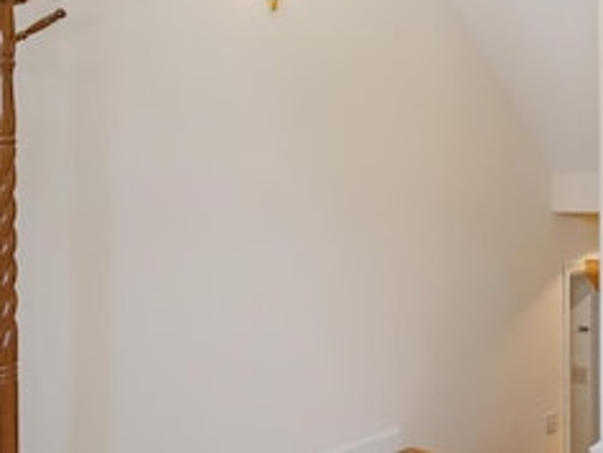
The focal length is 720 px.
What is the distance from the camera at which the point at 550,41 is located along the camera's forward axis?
325 centimetres

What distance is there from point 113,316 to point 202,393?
1.37 feet

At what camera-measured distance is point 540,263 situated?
3991 mm

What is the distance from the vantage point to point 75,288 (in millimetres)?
2310

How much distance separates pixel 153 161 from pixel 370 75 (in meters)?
1.06

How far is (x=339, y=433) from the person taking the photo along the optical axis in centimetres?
297

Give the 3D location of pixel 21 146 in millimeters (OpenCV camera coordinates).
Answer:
(-722, -219, 2211)

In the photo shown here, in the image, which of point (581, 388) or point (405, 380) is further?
point (581, 388)

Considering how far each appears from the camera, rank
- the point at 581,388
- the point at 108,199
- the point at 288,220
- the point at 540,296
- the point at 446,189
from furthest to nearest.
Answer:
1. the point at 581,388
2. the point at 540,296
3. the point at 446,189
4. the point at 288,220
5. the point at 108,199

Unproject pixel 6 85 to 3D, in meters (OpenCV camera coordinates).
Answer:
(-0.67, -0.34, 1.94)

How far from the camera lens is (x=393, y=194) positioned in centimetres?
319

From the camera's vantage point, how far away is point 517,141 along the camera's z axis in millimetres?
3794

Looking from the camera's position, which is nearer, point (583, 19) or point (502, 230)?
point (583, 19)

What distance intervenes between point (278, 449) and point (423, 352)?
0.89 meters

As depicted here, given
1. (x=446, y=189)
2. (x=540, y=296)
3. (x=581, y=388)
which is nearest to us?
(x=446, y=189)

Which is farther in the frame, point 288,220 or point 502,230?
point 502,230

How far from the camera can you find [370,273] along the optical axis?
122 inches

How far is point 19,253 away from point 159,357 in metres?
0.53

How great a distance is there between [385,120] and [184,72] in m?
0.96

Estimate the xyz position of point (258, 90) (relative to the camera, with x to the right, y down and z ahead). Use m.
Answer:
(-0.13, -0.49, 2.70)

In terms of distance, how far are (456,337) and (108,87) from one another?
2.00m

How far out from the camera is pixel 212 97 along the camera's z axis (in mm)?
2583

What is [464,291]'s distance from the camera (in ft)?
11.6
